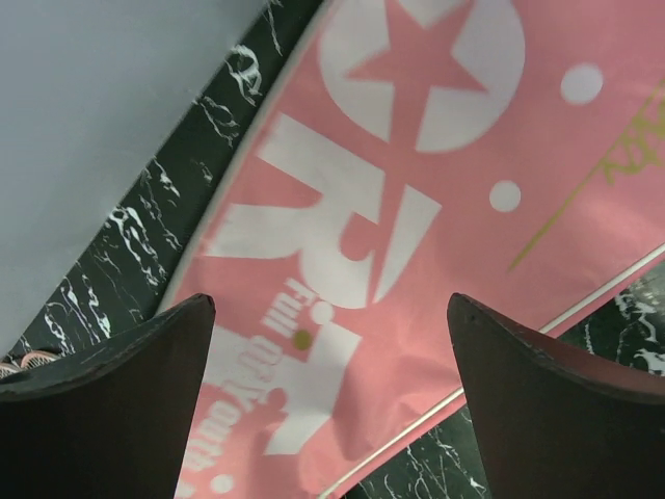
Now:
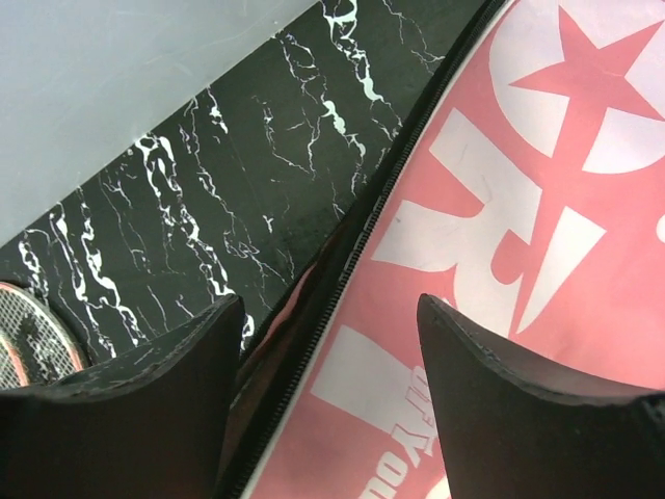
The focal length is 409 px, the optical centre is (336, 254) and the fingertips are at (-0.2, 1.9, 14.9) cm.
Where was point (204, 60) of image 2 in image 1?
[139, 140]
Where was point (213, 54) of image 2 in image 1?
[145, 133]
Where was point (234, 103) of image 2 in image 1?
[178, 168]
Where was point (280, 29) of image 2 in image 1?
[197, 94]
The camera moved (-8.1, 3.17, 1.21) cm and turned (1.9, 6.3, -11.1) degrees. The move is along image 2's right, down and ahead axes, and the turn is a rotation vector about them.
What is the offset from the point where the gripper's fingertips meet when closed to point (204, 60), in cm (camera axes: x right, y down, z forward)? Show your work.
Same point in image 1: (139, 140)
Lens distortion: small
With the camera's turn undone = (139, 140) rotated by (-1.9, -6.3, 11.1) degrees = (109, 106)
Shift in x = 109 - 204 = -95 px
Pixels from centre = 109 - 336 = -227 px
Depth = (focal length * move right - pixels from centre * move ahead) / shift = (409 * (-8.1) - (-227) * 1.21) / (-95) = (-3312.9 - (-274.67)) / (-95) = -3038.23 / (-95) = 32.0 cm
Right of the camera: about -10.5 cm
Down from the camera: about -15.3 cm
Offset = (right, down, depth) - fingertips = (-10.5, -15.3, 32.0) - (-0.2, 1.9, 14.9) = (-10.3, -17.2, 17.1) cm
If I closed now, would that point be between the fingertips? no
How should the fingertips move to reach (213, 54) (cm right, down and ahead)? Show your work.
Same point in image 1: (145, 133)
Lens distortion: small
With the camera's turn undone = (145, 133) rotated by (-1.9, -6.3, 11.1) degrees = (117, 101)
Shift in x = 117 - 213 = -96 px
Pixels from centre = 117 - 336 = -219 px
Depth = (focal length * move right - pixels from centre * move ahead) / shift = (409 * (-8.1) - (-219) * 1.21) / (-96) = (-3312.9 - (-264.99)) / (-96) = -3047.91 / (-96) = 31.7 cm
Right of the camera: about -9.7 cm
Down from the camera: about -15.6 cm
Offset = (right, down, depth) - fingertips = (-9.7, -15.6, 31.7) - (-0.2, 1.9, 14.9) = (-9.5, -17.5, 16.8) cm
If I closed now, would that point be between the fingertips? no
